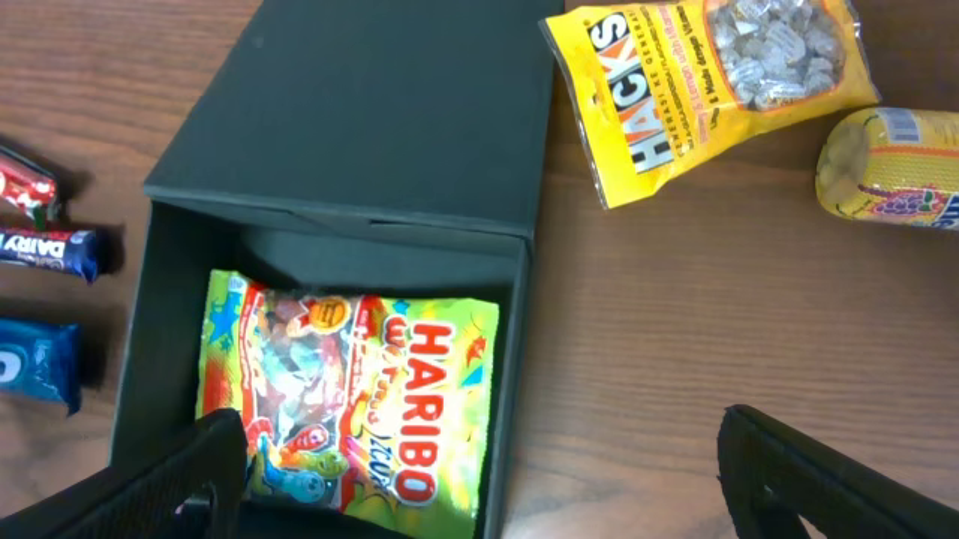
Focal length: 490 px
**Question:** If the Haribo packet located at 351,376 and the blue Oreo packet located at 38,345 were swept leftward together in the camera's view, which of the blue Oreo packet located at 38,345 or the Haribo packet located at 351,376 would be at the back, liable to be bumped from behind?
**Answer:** The Haribo packet

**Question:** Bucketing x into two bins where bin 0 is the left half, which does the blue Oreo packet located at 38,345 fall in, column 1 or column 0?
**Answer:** Column 0

